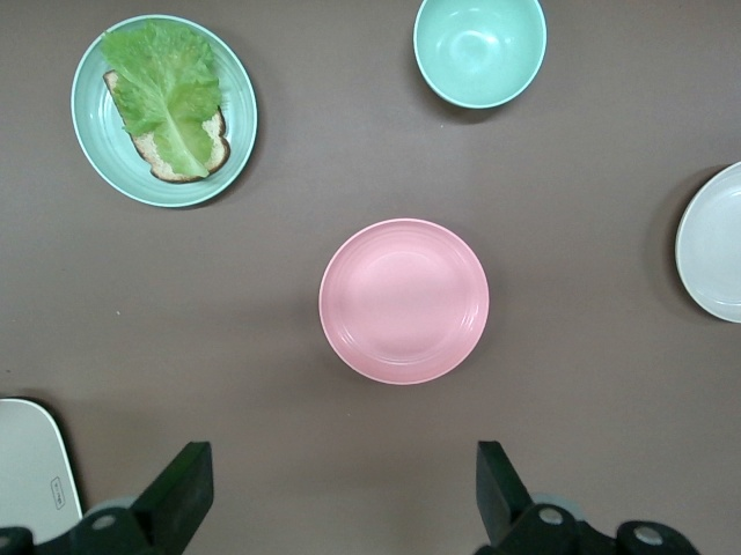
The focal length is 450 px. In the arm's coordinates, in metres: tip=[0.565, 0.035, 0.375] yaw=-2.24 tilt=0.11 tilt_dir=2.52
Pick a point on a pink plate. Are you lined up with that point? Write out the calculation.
Pink plate: pixel (404, 301)
Where the gripper would land: (363, 273)
Offset right in the picture ≈ 0.049 m
Offset up in the picture ≈ -0.034 m
Picture right, in the arm's axes = (cos(yaw), sin(yaw)) = (cos(-2.24), sin(-2.24)) = (-0.620, -0.784)
Picture up, in the arm's axes = (-sin(yaw), cos(yaw)) = (0.784, -0.620)
Move = offset right × picture right + offset up × picture up = 0.049 × (-0.620, -0.784) + (-0.034) × (0.784, -0.620) = (-0.057, -0.017) m
Target = tip + move = (0.565, 0.035) + (-0.057, -0.017) = (0.508, 0.018) m
Distance to move = √((-0.057)² + (-0.017)²) = 0.059 m
Lined up (within 0.02 m)? 0.059 ≥ 0.02, so no
